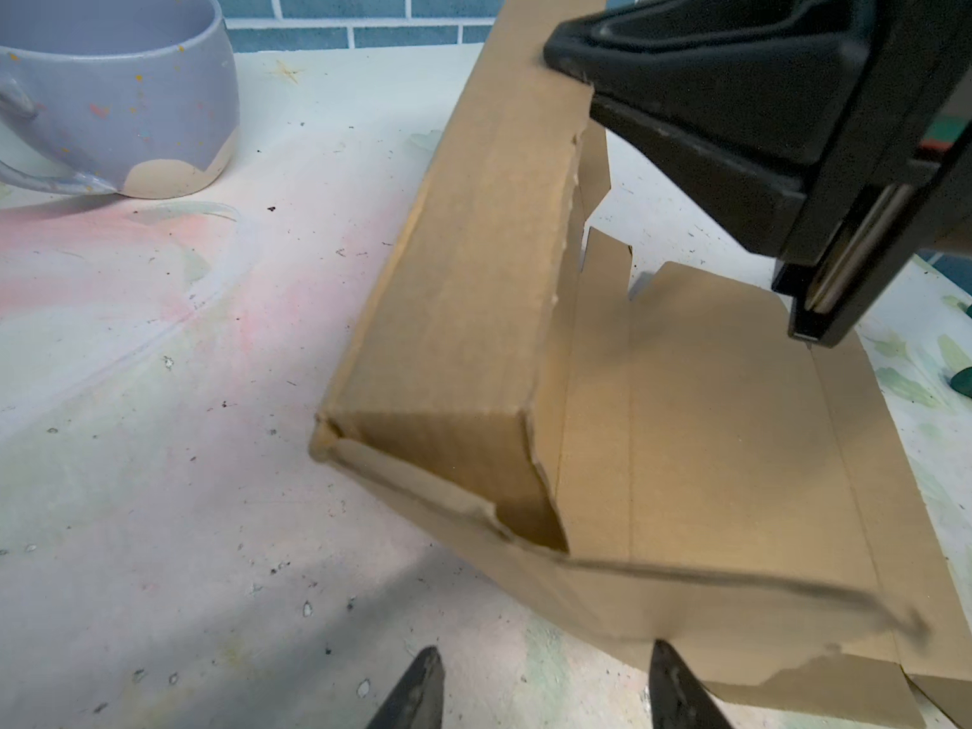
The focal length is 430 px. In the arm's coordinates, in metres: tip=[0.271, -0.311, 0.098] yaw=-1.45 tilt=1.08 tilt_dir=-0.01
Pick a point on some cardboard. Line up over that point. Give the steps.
Cardboard: at (662, 466)
Going straight down, the gripper lands at: (482, 693)
Error right in the picture: about 0.088 m
Error up in the picture: about 0.097 m
Picture right, in the arm's axes = (cos(yaw), sin(yaw)) = (cos(-1.45), sin(-1.45)) = (0.121, -0.993)
Picture up, in the arm's axes = (-sin(yaw), cos(yaw)) = (0.993, 0.121)
Move = error right * picture right + error up * picture up = 0.088 * (0.121, -0.993) + 0.097 * (0.993, 0.121) = (0.107, -0.076) m
Target = tip + move = (0.271, -0.311) + (0.107, -0.076) = (0.378, -0.387) m
Distance to move = sqrt(0.107^2 + (-0.076)^2) = 0.131 m
Lined up before the move (within 0.02 m)? 0.131 >= 0.02, so no
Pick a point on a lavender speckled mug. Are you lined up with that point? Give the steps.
Lavender speckled mug: at (109, 80)
Going straight down, the gripper lands at: (482, 693)
Error right in the picture: about -0.194 m
Error up in the picture: about 0.218 m
Picture right, in the arm's axes = (cos(yaw), sin(yaw)) = (cos(-1.45), sin(-1.45)) = (0.121, -0.993)
Picture up, in the arm's axes = (-sin(yaw), cos(yaw)) = (0.993, 0.121)
Move = error right * picture right + error up * picture up = -0.194 * (0.121, -0.993) + 0.218 * (0.993, 0.121) = (0.193, 0.219) m
Target = tip + move = (0.271, -0.311) + (0.193, 0.219) = (0.464, -0.092) m
Distance to move = sqrt(0.193^2 + 0.219^2) = 0.292 m
Lined up (within 0.02 m)? 0.292 >= 0.02, so no
